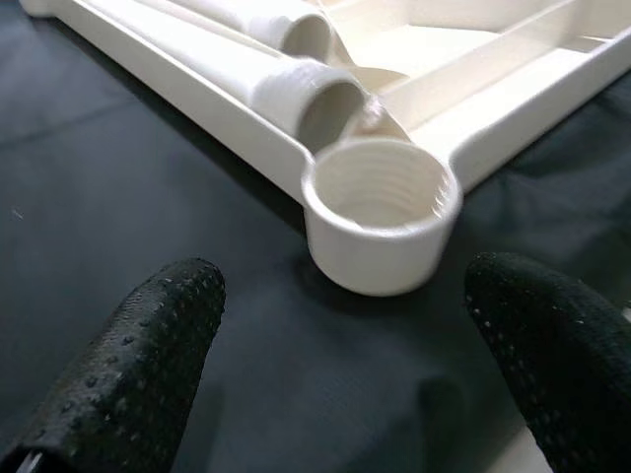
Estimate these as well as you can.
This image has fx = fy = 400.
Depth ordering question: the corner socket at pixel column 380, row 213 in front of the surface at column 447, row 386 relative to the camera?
No
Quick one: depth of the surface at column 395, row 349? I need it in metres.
0.157 metres
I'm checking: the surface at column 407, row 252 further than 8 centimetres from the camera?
Yes
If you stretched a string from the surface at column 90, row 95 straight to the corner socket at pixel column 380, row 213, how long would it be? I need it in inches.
11.0 inches
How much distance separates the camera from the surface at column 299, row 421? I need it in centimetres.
13.9 centimetres
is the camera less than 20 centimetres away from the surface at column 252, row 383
Yes
